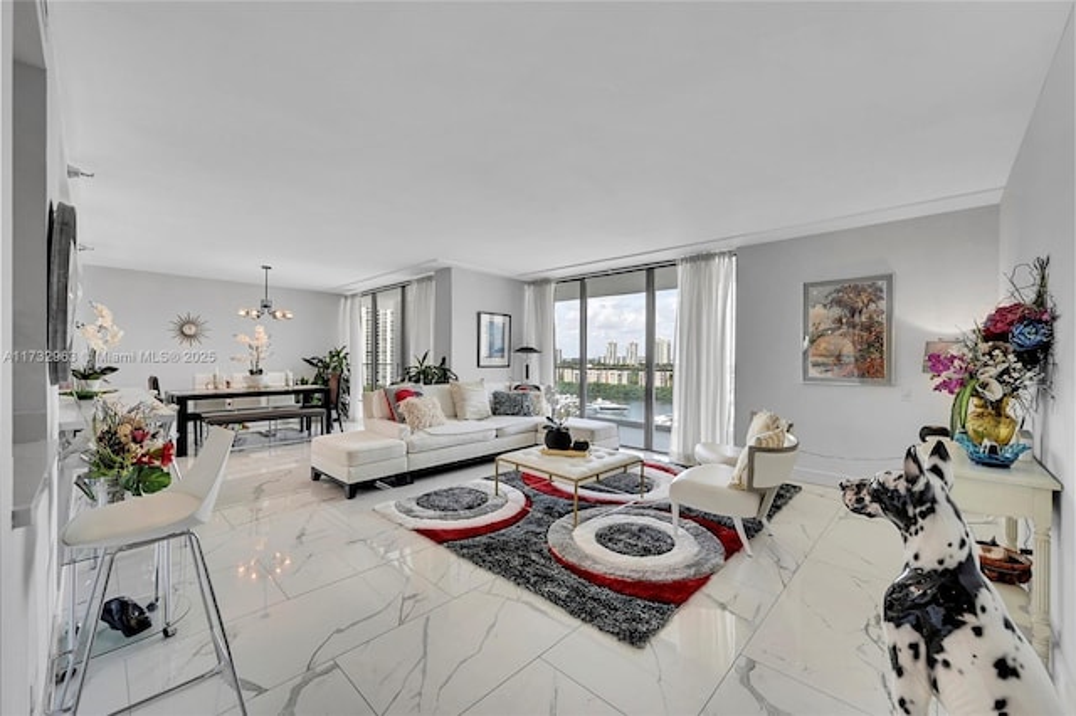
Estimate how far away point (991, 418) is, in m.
2.133
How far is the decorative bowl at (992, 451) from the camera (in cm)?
206.8
